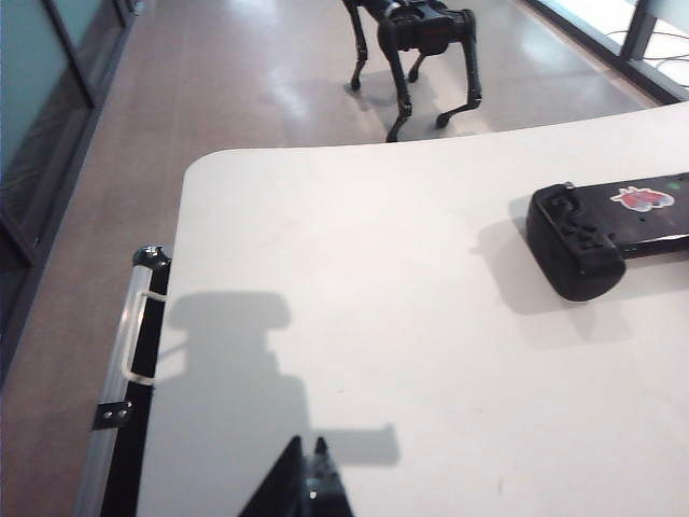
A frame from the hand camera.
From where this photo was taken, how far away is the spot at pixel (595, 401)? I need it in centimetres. 32.3 cm
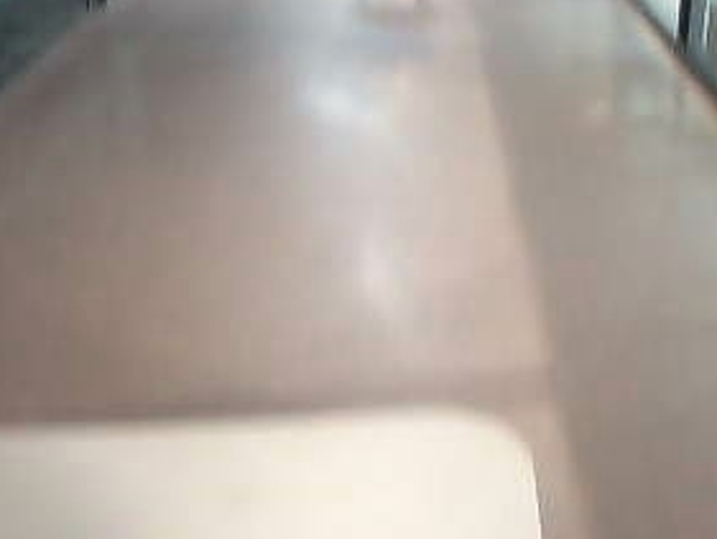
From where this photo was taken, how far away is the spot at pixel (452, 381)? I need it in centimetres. 200.2 cm
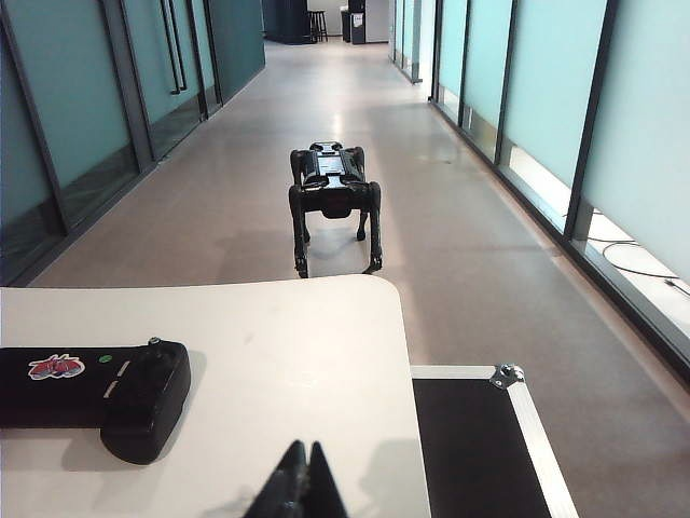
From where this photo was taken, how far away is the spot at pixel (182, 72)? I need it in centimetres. 357.7 cm
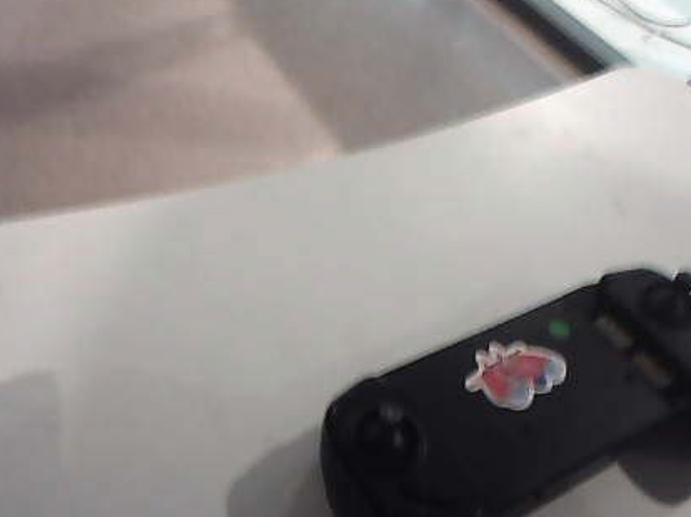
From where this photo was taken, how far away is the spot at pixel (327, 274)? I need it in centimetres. 42.5 cm
